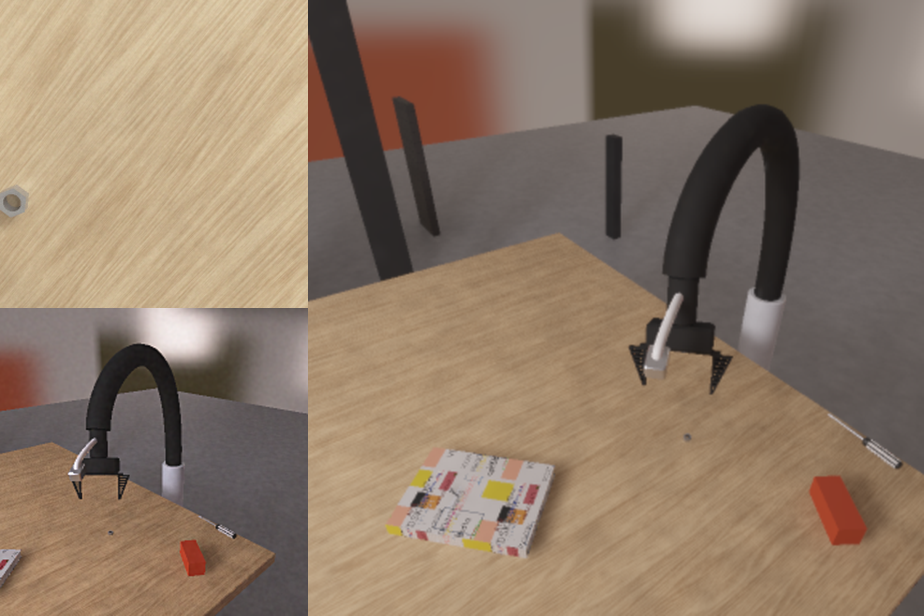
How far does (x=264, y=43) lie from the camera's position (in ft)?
0.64

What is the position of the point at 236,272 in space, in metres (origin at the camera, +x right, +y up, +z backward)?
(0.040, -0.058, -0.216)

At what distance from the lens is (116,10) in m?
0.19

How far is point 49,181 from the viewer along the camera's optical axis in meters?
0.20

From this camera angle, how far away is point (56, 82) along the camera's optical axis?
7.48 inches

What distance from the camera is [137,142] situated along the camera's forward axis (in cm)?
19.9

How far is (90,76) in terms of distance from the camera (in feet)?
0.63

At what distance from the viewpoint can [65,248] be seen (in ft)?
0.68

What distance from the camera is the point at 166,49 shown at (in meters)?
0.19

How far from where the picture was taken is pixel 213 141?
201 millimetres
